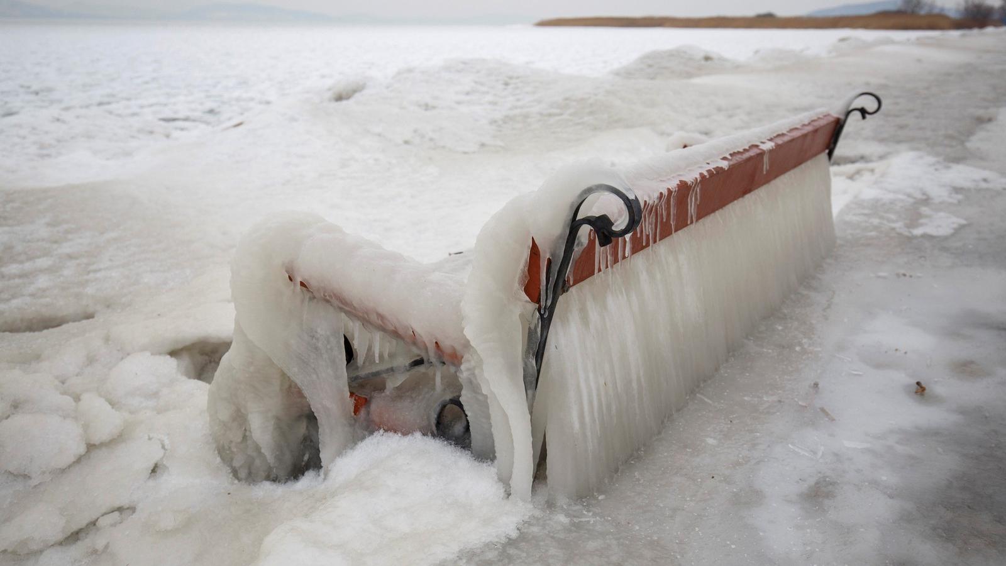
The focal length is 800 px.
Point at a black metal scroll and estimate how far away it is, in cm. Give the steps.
Location: (566, 260)
Edges: (524, 385), (617, 189)
Span in pixels = √((617 - 524)² + (385 - 189)²) = 217 px
Real span ≈ 35.3 cm
Distance from the camera = focal length × real span / span in pixels = 800 × 35.3 / 217 = 130.1 cm
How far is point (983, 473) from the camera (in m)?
1.539
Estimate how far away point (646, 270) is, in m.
1.696
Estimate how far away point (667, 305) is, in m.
1.760
